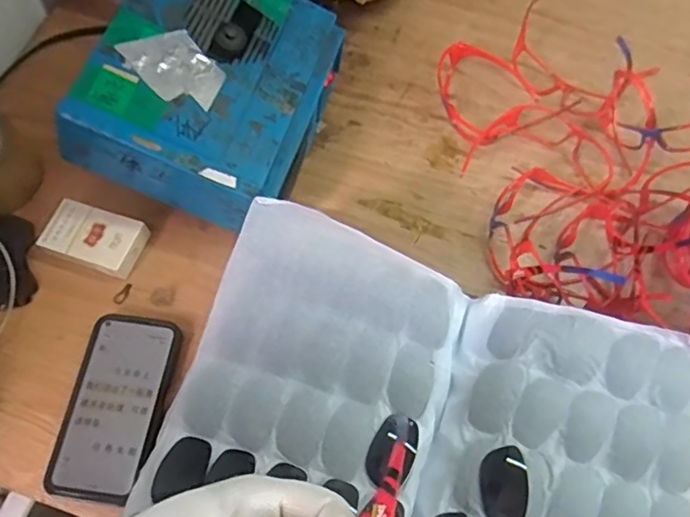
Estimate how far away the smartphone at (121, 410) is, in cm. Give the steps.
Opposite edges: (146, 317), (85, 499)
Real size across the view ~ 17.1 cm
Apparent size = sqrt((146 - 85)**2 + (499 - 317)**2) = 192 px
Focal length ~ 580 px
Distance from the camera = focal length * real size / apparent size = 580 * 17.1 / 192 = 51.7 cm
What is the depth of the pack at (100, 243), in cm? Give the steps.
Opposite edges: (49, 220), (141, 254)
Real size across the view ~ 9.7 cm
Apparent size = sqrt((141 - 49)**2 + (254 - 220)**2) = 98 px
Distance from the camera = focal length * real size / apparent size = 580 * 9.7 / 98 = 57.4 cm
